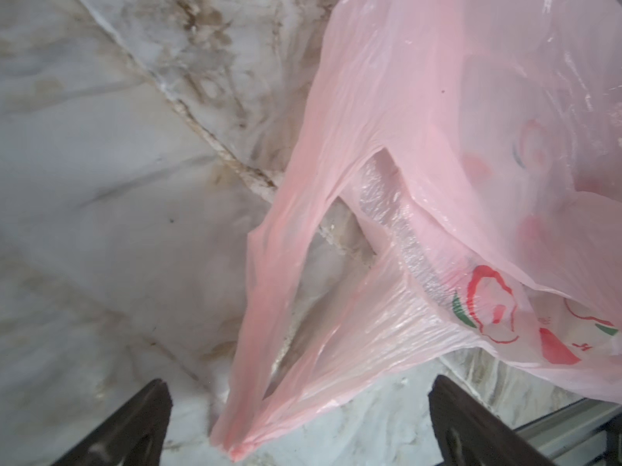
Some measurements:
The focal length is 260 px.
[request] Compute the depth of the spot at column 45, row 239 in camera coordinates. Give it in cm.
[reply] 9.4 cm.
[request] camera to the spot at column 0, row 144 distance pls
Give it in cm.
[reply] 8.9 cm.
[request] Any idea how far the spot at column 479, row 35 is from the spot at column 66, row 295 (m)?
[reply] 0.279 m.
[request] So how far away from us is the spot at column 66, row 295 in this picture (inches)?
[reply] 3.8 in.
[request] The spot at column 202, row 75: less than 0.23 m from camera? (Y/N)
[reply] Y.
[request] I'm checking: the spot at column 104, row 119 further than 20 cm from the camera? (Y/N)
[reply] N.
